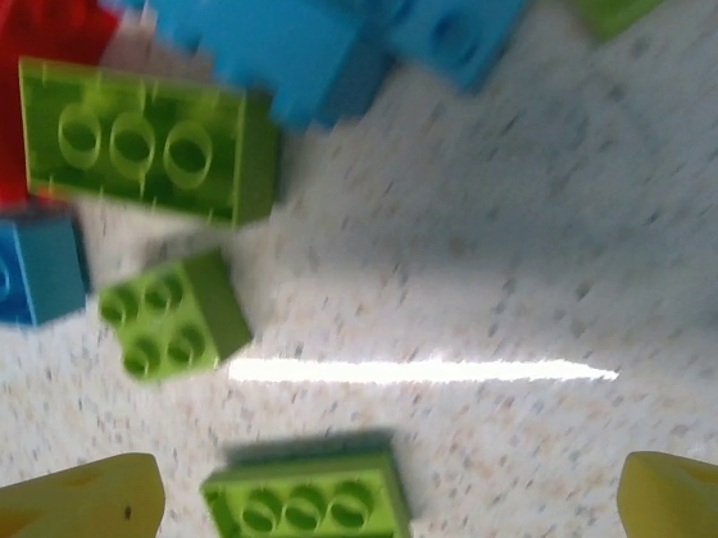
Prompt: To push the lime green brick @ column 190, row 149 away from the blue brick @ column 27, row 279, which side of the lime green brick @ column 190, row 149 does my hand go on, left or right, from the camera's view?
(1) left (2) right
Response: 1

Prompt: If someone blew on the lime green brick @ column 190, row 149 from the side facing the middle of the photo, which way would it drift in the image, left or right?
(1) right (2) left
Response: 2

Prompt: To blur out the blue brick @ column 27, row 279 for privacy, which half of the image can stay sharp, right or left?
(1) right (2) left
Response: 1

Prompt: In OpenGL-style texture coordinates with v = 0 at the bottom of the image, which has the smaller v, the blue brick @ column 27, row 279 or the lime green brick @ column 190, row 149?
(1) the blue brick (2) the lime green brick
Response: 1

